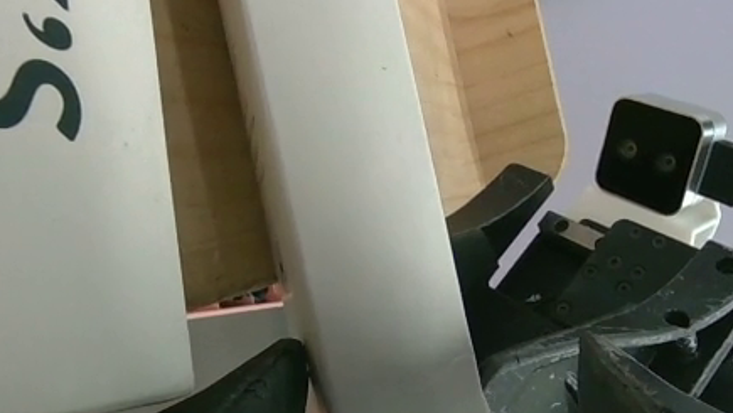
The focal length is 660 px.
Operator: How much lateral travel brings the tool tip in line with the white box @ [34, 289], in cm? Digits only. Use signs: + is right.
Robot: -4.8
